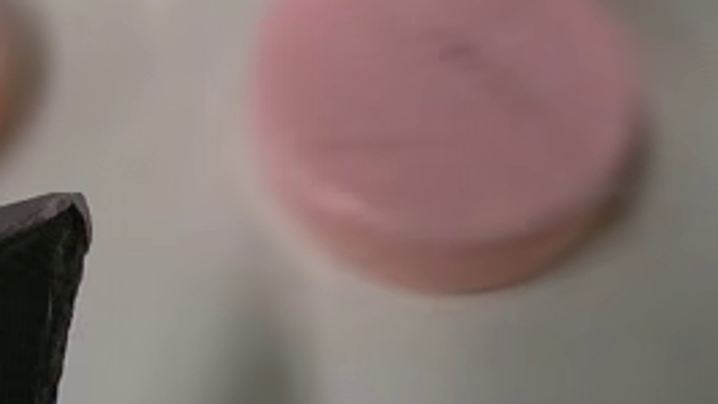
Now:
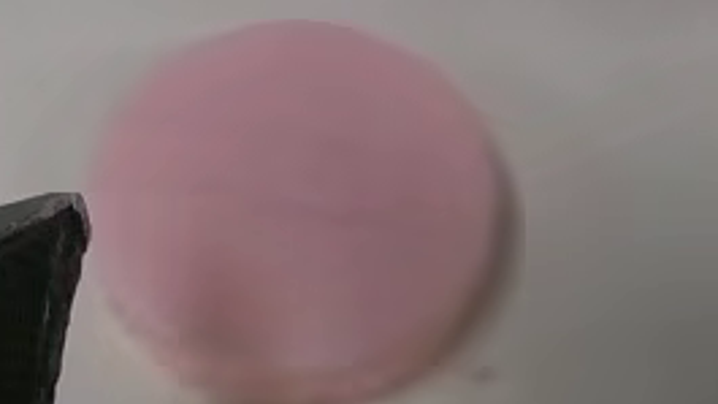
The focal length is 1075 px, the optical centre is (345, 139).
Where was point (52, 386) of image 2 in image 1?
on the gripper
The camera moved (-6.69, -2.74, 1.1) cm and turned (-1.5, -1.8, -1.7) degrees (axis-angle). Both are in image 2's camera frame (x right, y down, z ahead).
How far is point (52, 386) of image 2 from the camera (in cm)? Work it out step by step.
In image 1: it moves with the camera, so can't triangulate
Depth: about 9.1 cm
